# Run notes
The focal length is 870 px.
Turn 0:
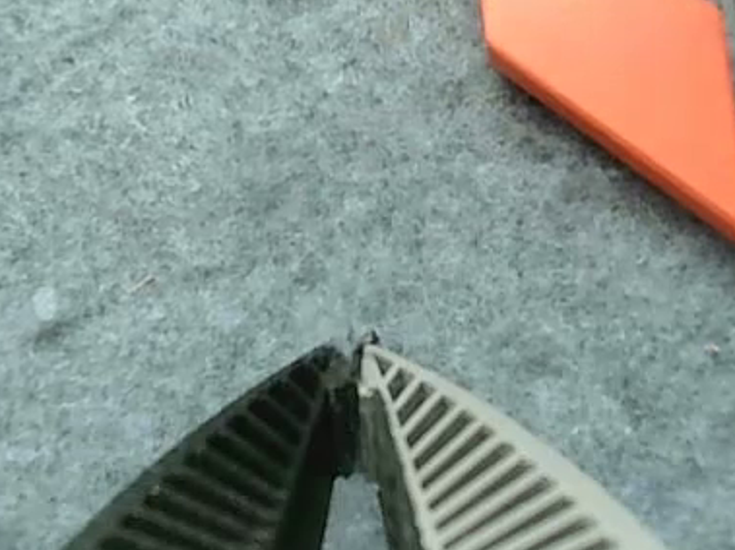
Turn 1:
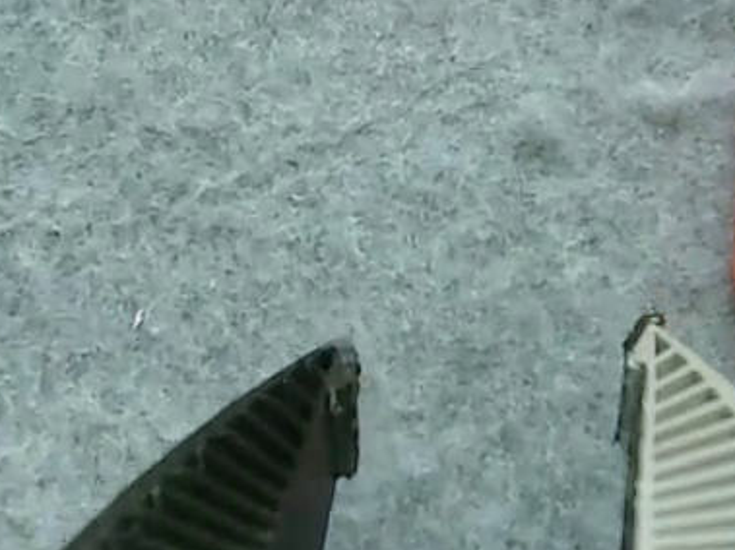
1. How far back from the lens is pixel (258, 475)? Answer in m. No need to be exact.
0.10 metres
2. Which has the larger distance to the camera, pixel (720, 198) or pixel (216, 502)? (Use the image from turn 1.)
pixel (720, 198)
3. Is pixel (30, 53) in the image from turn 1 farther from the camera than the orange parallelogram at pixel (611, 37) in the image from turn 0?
yes
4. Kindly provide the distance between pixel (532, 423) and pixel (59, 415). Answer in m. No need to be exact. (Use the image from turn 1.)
0.08 metres
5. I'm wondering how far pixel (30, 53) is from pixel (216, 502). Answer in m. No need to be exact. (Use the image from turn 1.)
0.10 metres
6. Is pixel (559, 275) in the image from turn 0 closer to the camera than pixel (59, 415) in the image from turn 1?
yes
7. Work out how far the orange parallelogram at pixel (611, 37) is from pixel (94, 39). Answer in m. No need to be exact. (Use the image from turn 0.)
0.09 metres
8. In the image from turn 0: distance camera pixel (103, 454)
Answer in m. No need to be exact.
0.15 metres
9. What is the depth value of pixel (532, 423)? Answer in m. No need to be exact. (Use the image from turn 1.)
0.15 metres
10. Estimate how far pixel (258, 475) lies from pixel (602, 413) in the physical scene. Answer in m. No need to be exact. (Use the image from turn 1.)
0.06 metres
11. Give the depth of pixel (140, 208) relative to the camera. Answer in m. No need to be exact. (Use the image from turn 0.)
0.15 metres
